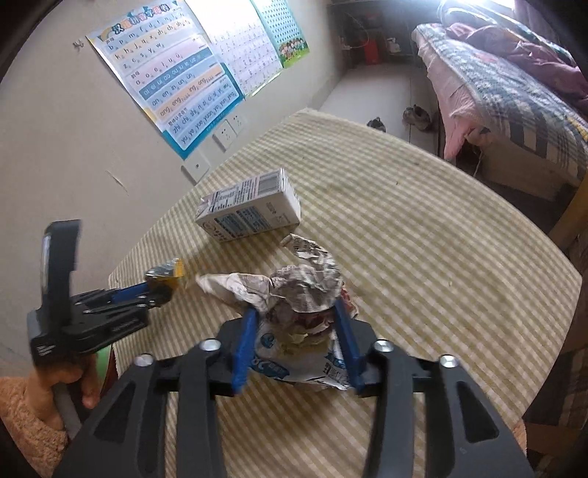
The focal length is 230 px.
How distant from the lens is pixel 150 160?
1.706 ft

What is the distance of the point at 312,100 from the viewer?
3.926ft

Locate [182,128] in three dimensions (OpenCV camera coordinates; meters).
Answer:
(-0.358, -0.382, 0.580)

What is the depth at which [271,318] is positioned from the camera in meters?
0.122

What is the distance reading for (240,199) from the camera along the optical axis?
0.236m

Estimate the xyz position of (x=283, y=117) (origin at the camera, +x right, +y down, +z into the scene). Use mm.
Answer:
(-61, -662, 1007)

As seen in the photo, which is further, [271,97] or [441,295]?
[271,97]

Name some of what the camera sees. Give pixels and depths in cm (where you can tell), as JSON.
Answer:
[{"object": "bed", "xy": [515, 92]}, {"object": "wrapper", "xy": [167, 272], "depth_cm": 22.0}]

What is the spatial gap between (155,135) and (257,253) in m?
0.555

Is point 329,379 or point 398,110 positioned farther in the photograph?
point 398,110

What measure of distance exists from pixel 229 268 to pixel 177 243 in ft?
0.421

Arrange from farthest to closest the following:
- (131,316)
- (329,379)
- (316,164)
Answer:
(316,164)
(131,316)
(329,379)

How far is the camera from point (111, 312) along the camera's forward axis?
0.483ft

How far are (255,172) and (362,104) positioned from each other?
1235mm

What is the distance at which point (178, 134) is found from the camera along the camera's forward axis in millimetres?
575

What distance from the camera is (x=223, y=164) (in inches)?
15.48

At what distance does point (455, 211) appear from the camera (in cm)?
20.0

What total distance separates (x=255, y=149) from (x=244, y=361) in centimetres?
38.2
